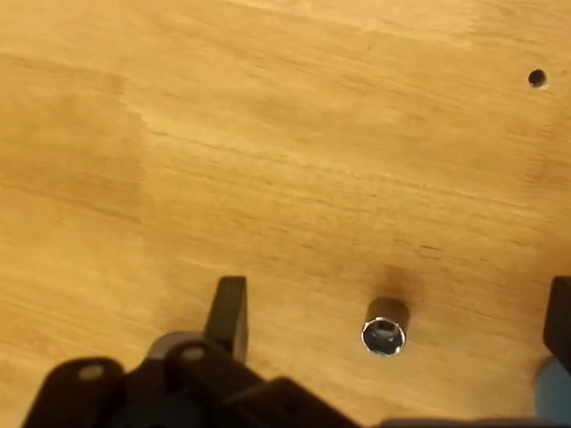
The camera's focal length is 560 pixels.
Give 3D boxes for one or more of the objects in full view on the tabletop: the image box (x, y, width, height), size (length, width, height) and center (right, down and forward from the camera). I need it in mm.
1. metal socket: [362, 297, 48, 59]; [26, 24, 31]; [63, 68, 345] mm

